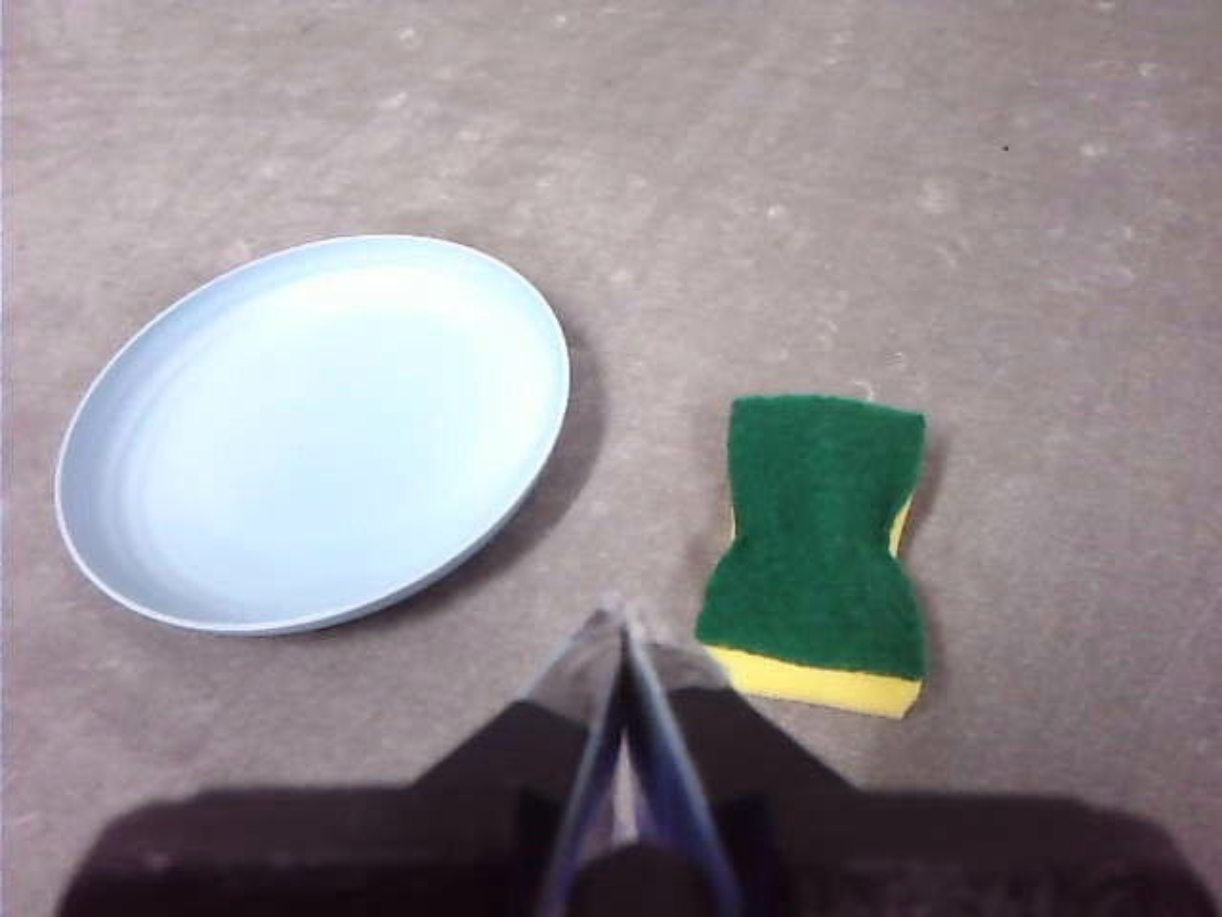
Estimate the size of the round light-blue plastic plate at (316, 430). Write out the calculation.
Real span ≈ 19.9 cm
Opposite edges: (57, 522), (568, 352)
Span in the image = √((568 − 57)² + (522 − 352)²) = 539 px
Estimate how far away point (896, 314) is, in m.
0.37
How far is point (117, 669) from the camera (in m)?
0.31
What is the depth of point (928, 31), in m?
0.51
